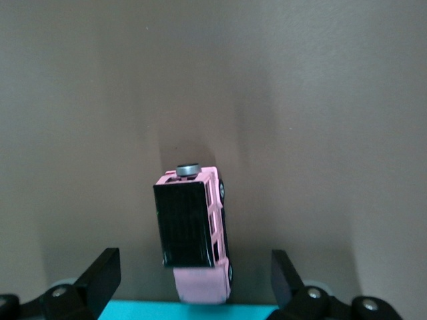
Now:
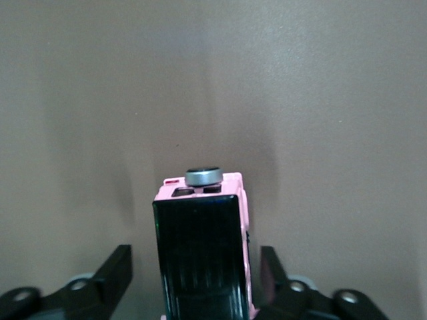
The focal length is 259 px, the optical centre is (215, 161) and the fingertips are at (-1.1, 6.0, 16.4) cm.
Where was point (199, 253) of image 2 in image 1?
[180, 218]
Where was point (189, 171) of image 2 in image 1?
[178, 166]
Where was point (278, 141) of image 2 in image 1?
[247, 144]
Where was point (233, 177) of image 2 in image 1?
[209, 170]
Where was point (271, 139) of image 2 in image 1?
[242, 143]
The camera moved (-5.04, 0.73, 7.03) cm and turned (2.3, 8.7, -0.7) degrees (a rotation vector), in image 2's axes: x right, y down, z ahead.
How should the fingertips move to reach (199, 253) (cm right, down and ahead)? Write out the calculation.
Match in image 1: (180, 218)
Lens distortion: small
Without the rotation = (180, 218) rotated by (-2.3, -8.7, 0.7) degrees = (137, 230)
Disparity in x = 137 - 199 = -62 px
Pixels from centre = 137 - 215 = -78 px
Depth = (focal length · move right - pixels from centre · move ahead) / disparity = (259 · (-5.04) - (-78) · 7.03) / (-62) = (-1305.36 - (-548.34)) / (-62) = -757.02 / (-62) = 12.2 cm
Right of the camera = (x - centre x) · depth / focal length = (199 - 215) · 12.2 / 259 = -0.8 cm
Down from the camera = (y - centre y) · depth / focal length = (253 - 161) · 12.2 / 259 = 4.3 cm
Offset = (right, down, depth) - fingertips = (-0.8, 4.3, 12.2) - (-1.1, 6.0, 16.4) = (0.3, -1.7, -4.2) cm
Would the fingertips close on that exact spot? no
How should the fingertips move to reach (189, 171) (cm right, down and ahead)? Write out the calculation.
Match in image 1: (178, 166)
Lens distortion: small
Without the rotation = (178, 166) rotated by (-2.3, -8.7, 0.7) degrees = (136, 176)
Disparity in x = 136 - 189 = -53 px
Pixels from centre = 136 - 215 = -79 px
Depth = (focal length · move right - pixels from centre · move ahead) / disparity = (259 · (-5.04) - (-79) · 7.03) / (-53) = (-1305.36 - (-555.37)) / (-53) = -749.99 / (-53) = 14.2 cm
Right of the camera = (x - centre x) · depth / focal length = (189 - 215) · 14.2 / 259 = -1.4 cm
Down from the camera = (y - centre y) · depth / focal length = (171 - 161) · 14.2 / 259 = 0.5 cm
Offset = (right, down, depth) - fingertips = (-1.4, 0.5, 14.2) - (-1.1, 6.0, 16.4) = (-0.3, -5.5, -2.2) cm
Would the fingertips close on that exact spot? no
